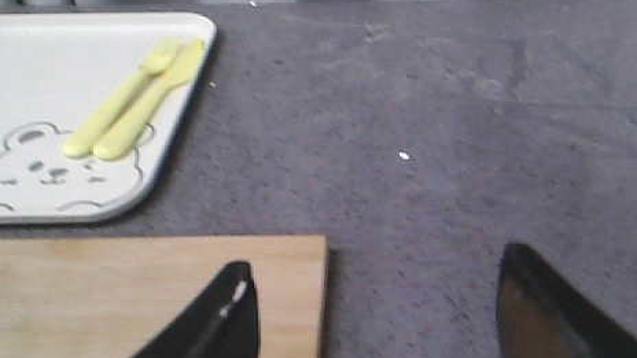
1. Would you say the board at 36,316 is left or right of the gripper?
left
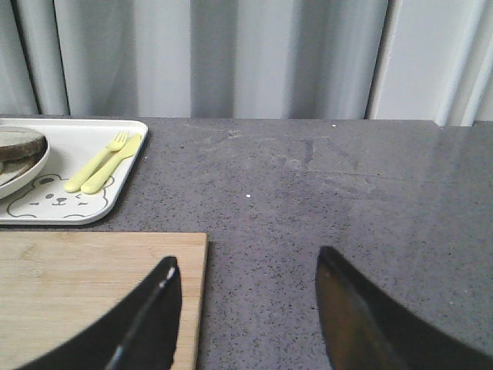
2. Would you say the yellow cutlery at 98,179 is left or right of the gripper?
left
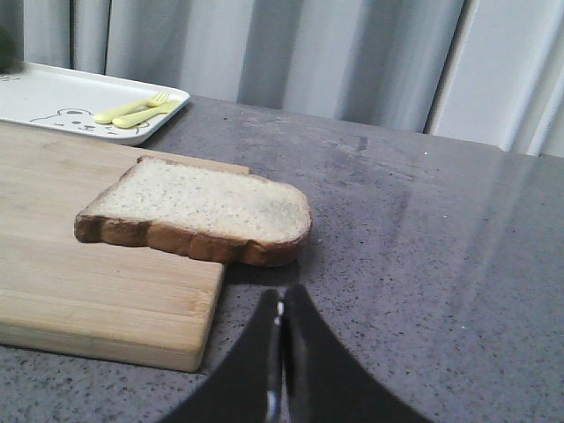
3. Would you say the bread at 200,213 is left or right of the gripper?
left
